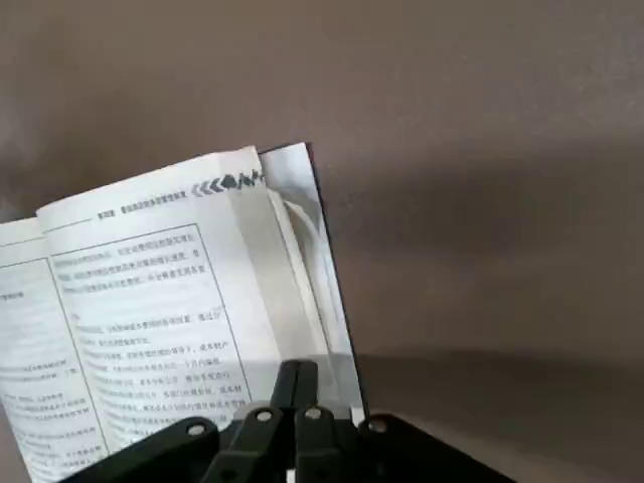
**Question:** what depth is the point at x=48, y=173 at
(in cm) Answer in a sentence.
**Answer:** From the lens, the point at x=48, y=173 is about 24.0 cm away.

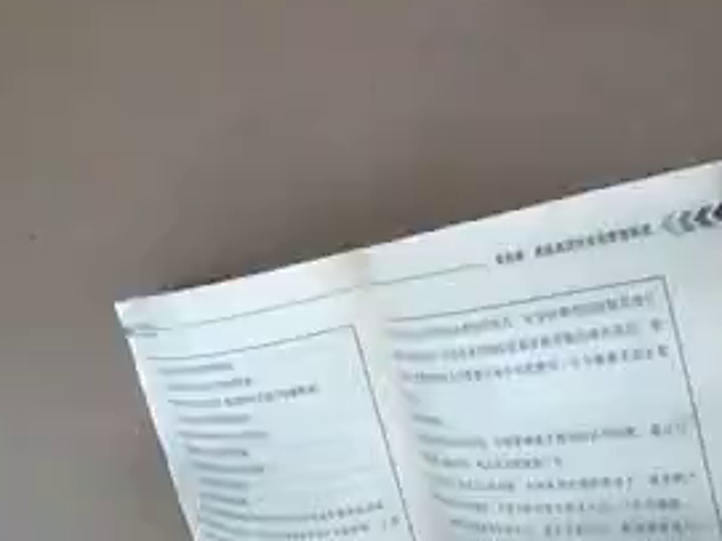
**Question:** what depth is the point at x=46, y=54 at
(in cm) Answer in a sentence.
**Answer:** From the lens, the point at x=46, y=54 is about 49.3 cm away.

